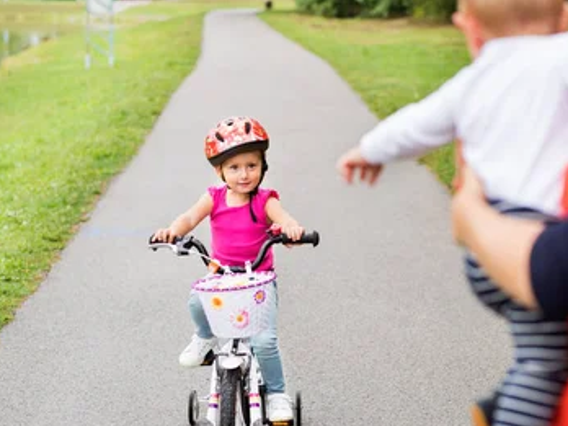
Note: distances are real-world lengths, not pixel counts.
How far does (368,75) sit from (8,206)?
1157cm

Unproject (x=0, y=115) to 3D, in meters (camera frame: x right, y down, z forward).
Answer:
(-5.23, -1.81, 20.91)

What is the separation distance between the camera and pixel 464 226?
167 cm

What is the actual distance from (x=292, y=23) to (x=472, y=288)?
1614 inches

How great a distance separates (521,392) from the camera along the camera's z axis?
1771mm

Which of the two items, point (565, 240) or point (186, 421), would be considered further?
point (186, 421)

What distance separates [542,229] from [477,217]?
13 centimetres

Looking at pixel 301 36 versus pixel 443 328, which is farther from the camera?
pixel 301 36

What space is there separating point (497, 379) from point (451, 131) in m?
4.15

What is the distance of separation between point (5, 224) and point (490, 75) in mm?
8342

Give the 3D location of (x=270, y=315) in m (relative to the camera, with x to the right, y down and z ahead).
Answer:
(-0.05, 0.41, 4.40)

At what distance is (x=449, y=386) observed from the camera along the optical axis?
18.7ft

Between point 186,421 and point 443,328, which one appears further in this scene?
point 443,328

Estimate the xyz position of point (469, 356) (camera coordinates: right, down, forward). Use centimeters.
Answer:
(103, 80, 613)

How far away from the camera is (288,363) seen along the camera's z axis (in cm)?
613

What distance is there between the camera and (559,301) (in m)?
1.50

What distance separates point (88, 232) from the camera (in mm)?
9345

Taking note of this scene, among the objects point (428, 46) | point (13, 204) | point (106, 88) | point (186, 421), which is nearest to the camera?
point (186, 421)

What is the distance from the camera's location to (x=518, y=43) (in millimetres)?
1773

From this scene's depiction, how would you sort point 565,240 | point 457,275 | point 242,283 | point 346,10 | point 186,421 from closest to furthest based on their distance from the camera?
point 565,240 → point 242,283 → point 186,421 → point 457,275 → point 346,10

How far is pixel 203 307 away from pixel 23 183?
7666mm

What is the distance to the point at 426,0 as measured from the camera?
36.2 meters

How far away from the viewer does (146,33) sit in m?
41.6
